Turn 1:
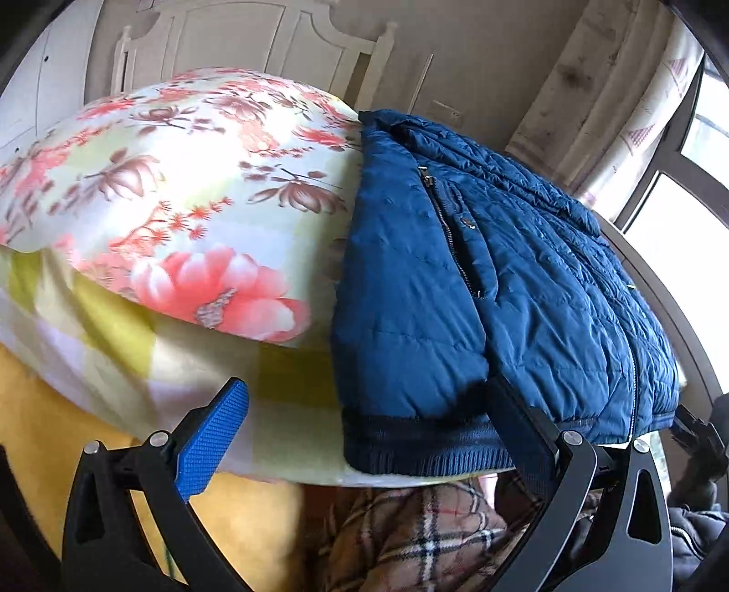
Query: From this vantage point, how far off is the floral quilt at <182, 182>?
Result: roughly 0.135 m
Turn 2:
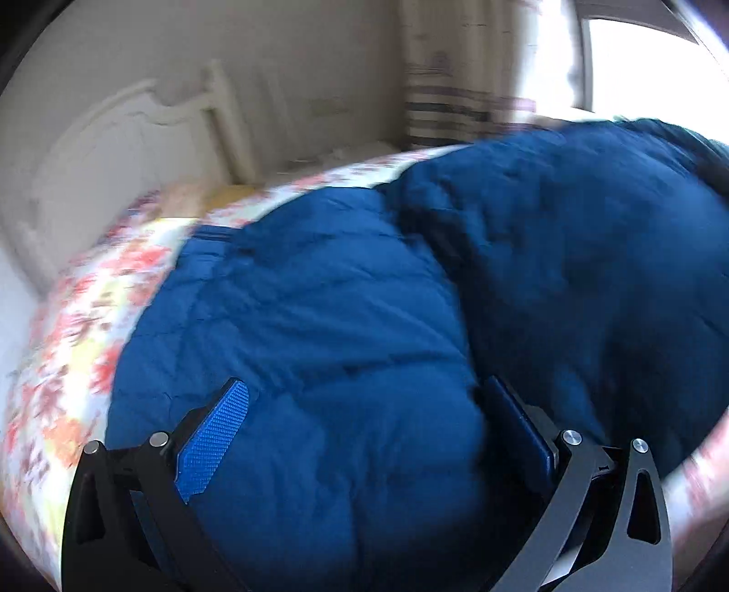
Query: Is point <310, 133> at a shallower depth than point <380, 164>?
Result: no
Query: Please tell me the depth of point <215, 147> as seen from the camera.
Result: roughly 0.844 m
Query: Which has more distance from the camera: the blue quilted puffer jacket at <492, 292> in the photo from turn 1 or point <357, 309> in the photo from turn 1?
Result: the blue quilted puffer jacket at <492, 292> in the photo from turn 1
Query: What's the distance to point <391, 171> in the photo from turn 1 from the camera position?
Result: roughly 0.224 m
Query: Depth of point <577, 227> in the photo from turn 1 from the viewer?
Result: roughly 0.375 m
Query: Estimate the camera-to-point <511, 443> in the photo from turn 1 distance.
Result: roughly 0.080 m
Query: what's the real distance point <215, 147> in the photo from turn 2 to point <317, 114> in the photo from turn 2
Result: roughly 0.409 m
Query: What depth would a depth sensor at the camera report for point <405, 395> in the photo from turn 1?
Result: roughly 0.094 m
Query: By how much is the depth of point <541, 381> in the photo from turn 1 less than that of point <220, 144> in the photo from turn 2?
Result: 0.728 m
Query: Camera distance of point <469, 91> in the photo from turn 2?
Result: roughly 0.587 m
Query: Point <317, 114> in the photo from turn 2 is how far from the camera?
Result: roughly 0.892 m
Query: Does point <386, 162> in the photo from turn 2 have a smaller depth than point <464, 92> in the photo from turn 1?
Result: yes
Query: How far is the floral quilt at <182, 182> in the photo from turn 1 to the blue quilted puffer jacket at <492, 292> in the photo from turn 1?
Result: roughly 0.193 m
